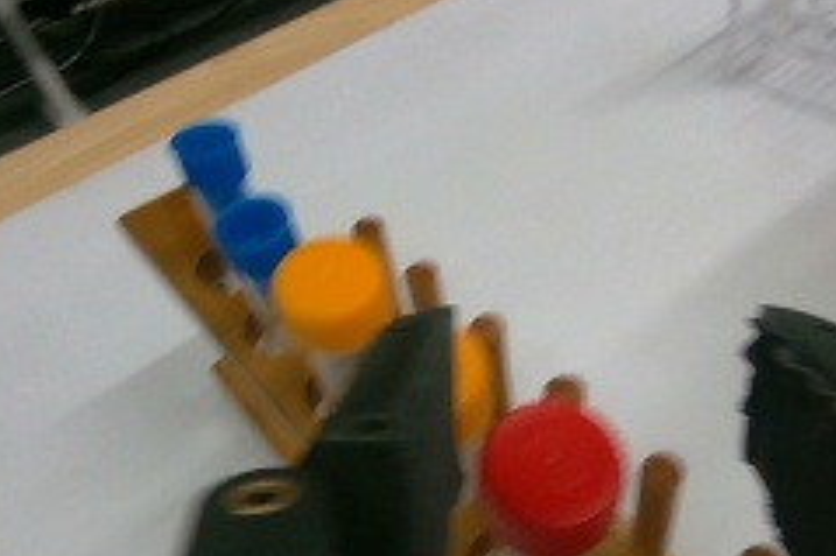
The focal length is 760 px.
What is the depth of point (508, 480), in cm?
9.8
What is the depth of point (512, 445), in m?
0.102
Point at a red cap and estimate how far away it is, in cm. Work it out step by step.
Location: (554, 463)
Endpoints: (480, 480), (617, 480)
Size in pixels = 617 − 480 = 137 px
Physical size ≈ 1.8 cm
Distance = focal length × physical size / size in pixels = 760 × 1.8 / 137 = 10.0 cm
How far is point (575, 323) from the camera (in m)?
0.296
